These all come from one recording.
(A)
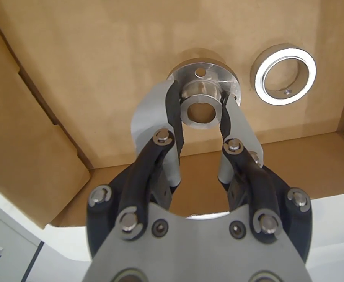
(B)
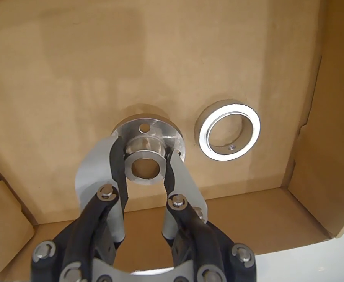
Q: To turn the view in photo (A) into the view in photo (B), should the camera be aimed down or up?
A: up
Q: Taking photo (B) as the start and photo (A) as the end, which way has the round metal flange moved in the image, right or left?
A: right
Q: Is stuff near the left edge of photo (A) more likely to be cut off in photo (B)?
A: yes
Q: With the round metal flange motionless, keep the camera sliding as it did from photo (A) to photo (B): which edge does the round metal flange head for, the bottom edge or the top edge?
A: the bottom edge
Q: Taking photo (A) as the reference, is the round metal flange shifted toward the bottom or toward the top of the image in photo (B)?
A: toward the bottom
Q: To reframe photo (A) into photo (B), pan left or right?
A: right
